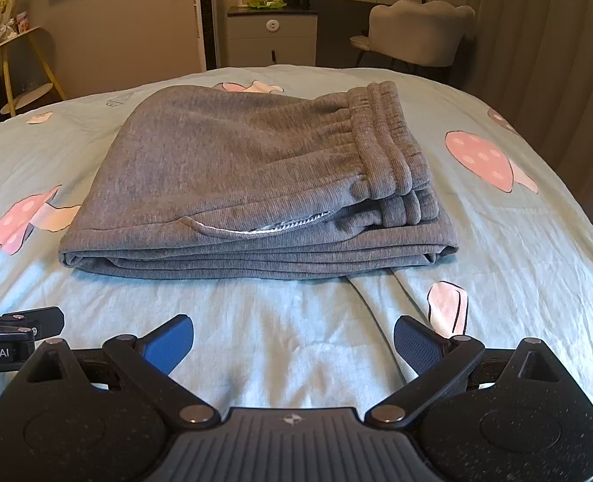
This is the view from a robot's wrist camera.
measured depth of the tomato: no tomato in view
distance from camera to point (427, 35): 1.065 m
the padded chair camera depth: 1.057 m
